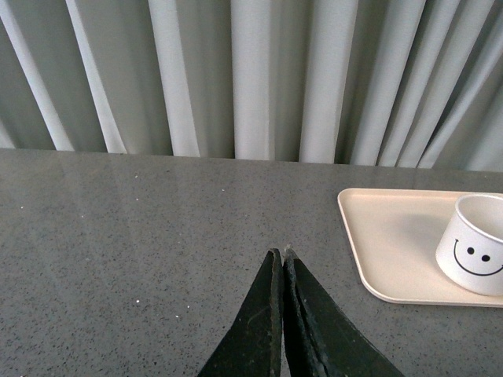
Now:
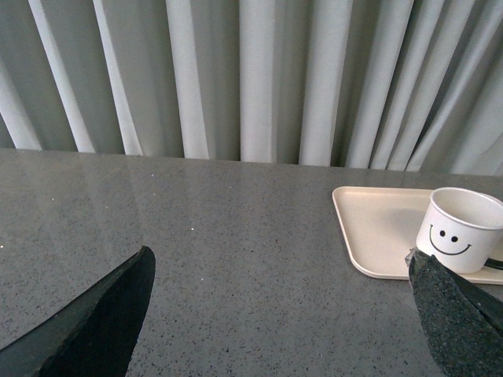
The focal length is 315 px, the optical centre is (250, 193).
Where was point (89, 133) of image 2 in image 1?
[66, 130]
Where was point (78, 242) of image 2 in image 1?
[46, 260]
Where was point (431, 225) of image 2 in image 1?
[457, 240]
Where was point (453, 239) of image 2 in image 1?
[483, 258]
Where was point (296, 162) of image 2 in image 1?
[296, 159]
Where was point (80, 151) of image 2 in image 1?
[57, 148]
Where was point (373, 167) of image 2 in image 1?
[382, 164]
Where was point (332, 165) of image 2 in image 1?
[336, 162]
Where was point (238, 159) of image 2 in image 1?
[232, 156]
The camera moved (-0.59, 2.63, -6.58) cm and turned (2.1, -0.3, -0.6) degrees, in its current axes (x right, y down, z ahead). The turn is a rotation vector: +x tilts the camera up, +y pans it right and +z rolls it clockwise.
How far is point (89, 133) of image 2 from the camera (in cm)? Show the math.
Same point in image 1: (66, 130)
Lens distortion: small
Without the rotation = (66, 130) rotated by (-2.1, 0.3, 0.6) degrees = (70, 140)
Disparity in x = 70 - 89 = -19 px
Pixels from centre = 70 - 250 = -180 px
Depth = (focal length * move right - pixels from centre * move ahead) / disparity = (315 * (-0.59) - (-180) * (-6.58)) / (-19) = (-185.85 - 1184.4) / (-19) = -1370.25 / (-19) = 72.1 cm
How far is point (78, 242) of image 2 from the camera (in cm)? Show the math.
Same point in image 1: (46, 260)
Lens distortion: small
Without the rotation = (46, 260) rotated by (-2.1, 0.3, 0.6) degrees = (46, 270)
Disparity in x = 46 - 78 = -32 px
Pixels from centre = 46 - 250 = -204 px
Depth = (focal length * move right - pixels from centre * move ahead) / disparity = (315 * (-0.59) - (-204) * (-6.58)) / (-32) = (-185.85 - 1342.32) / (-32) = -1528.17 / (-32) = 47.8 cm
